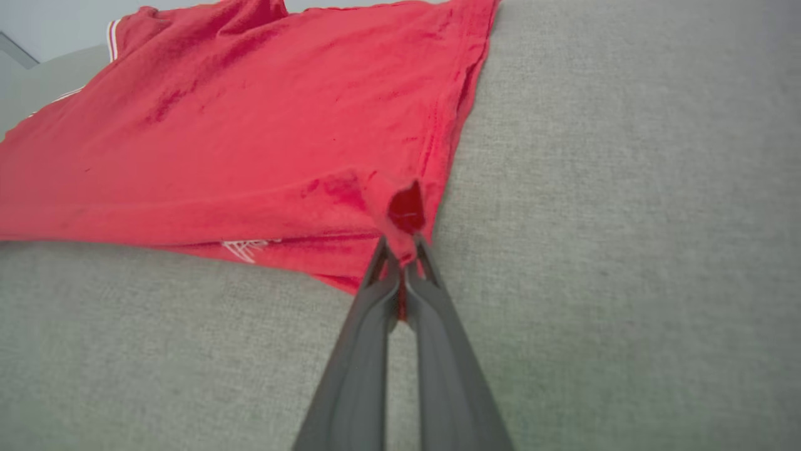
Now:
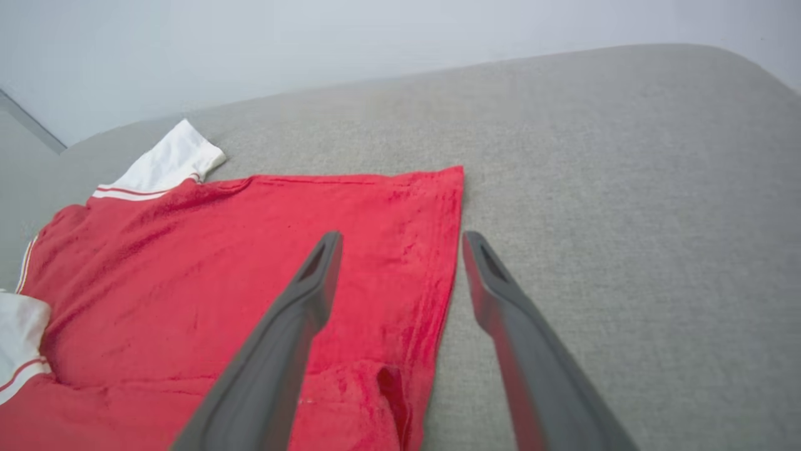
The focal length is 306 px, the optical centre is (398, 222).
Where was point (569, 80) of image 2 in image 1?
[659, 43]
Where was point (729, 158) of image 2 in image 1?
out of view
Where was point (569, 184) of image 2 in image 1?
[640, 249]
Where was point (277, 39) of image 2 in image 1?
out of view
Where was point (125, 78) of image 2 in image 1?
out of view
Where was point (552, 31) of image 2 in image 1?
out of view
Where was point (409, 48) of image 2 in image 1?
out of view
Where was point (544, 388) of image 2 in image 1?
on the gripper
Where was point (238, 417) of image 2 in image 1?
on the gripper
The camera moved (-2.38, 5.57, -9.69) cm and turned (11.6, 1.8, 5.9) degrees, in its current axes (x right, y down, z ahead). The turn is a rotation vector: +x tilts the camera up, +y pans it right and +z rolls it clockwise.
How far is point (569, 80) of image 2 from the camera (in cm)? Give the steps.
Match in image 1: (659, 43)
Lens distortion: too large to triangulate
Estimated depth ≈ 32.0 cm
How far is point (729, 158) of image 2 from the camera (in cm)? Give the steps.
Match in image 1: out of view, so can't triangulate
Estimated depth ≈ 21.8 cm
